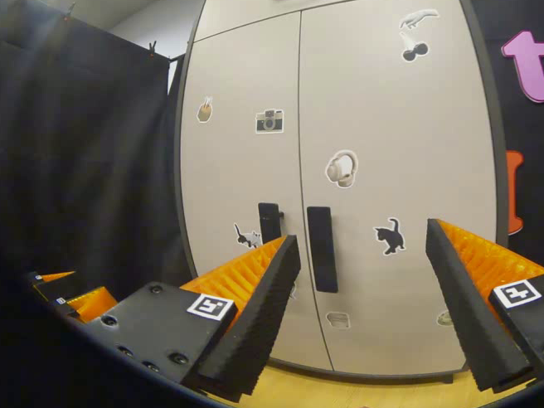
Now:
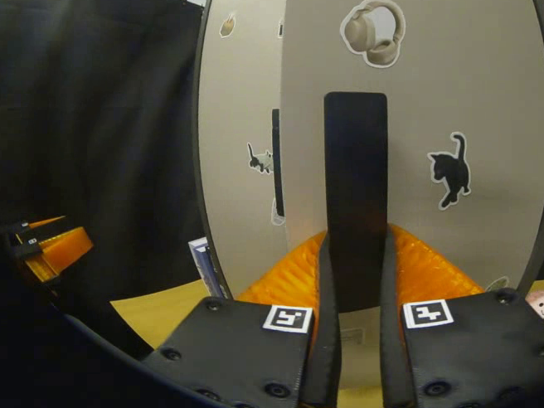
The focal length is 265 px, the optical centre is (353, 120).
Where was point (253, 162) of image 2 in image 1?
[240, 239]
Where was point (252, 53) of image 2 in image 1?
[231, 142]
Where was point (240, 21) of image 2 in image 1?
[216, 106]
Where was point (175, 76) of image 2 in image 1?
[145, 131]
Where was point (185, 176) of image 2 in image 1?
[160, 229]
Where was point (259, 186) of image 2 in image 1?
hidden
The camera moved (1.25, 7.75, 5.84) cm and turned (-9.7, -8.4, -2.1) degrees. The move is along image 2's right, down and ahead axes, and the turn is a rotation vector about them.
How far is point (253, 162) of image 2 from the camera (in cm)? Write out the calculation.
Match in image 1: (240, 239)
Lens distortion: too large to triangulate
Depth ≈ 35.7 cm
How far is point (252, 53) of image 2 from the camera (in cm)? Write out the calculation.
Match in image 1: (231, 142)
Lens distortion: too large to triangulate
Depth ≈ 36.1 cm
